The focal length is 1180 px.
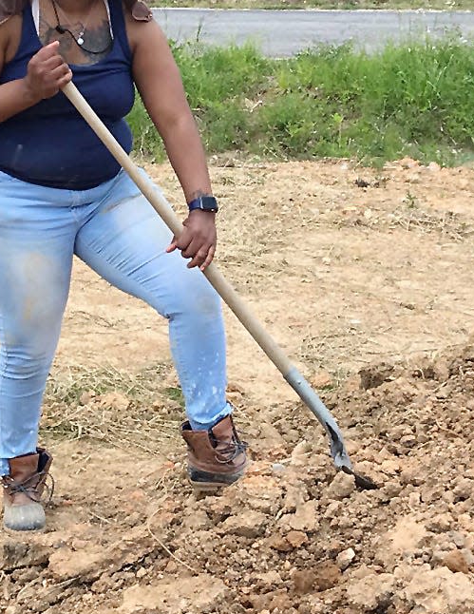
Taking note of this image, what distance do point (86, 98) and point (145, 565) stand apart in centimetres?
128

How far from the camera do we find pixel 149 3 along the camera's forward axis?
1343 cm

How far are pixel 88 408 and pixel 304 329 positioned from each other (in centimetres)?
121

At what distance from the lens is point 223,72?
340 inches

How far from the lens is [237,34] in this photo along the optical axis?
37.1 feet

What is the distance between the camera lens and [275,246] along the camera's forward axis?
6362mm

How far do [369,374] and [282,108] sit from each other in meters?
4.00

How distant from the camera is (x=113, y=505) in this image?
3812 millimetres

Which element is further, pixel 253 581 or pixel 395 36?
pixel 395 36

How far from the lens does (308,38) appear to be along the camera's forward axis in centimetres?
1112

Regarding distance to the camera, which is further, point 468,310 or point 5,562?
point 468,310

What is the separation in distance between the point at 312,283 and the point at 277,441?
1.78 m

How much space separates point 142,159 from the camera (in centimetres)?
766

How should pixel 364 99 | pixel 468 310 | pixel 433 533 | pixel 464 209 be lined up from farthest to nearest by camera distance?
pixel 364 99, pixel 464 209, pixel 468 310, pixel 433 533

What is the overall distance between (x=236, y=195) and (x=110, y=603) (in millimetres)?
4275

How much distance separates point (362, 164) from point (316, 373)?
3.09m

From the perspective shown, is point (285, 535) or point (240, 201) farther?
point (240, 201)

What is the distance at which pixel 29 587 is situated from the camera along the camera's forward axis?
10.7 feet

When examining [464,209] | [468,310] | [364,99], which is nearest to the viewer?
[468,310]

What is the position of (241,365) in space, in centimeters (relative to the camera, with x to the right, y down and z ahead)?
(2, 24, 496)

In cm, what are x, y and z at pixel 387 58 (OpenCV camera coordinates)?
(109, -180, 852)

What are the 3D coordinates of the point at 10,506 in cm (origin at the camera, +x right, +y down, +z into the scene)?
(-68, 60, 356)

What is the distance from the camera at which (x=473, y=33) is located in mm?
10845
